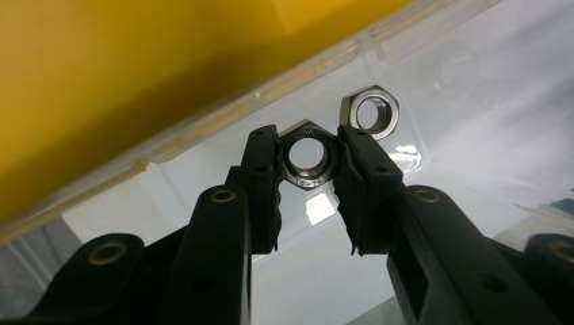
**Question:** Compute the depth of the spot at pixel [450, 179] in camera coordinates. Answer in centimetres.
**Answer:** It's roughly 38.0 centimetres from the lens.

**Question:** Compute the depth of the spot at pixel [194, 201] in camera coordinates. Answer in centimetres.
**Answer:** It's roughly 34.3 centimetres from the lens.

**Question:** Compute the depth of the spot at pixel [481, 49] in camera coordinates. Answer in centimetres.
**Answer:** It's roughly 35.8 centimetres from the lens.

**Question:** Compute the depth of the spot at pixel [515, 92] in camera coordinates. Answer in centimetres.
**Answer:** It's roughly 37.3 centimetres from the lens.

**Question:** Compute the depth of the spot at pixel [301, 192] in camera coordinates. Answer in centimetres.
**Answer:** It's roughly 35.8 centimetres from the lens.

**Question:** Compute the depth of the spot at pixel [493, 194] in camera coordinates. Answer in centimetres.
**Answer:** It's roughly 39.2 centimetres from the lens.

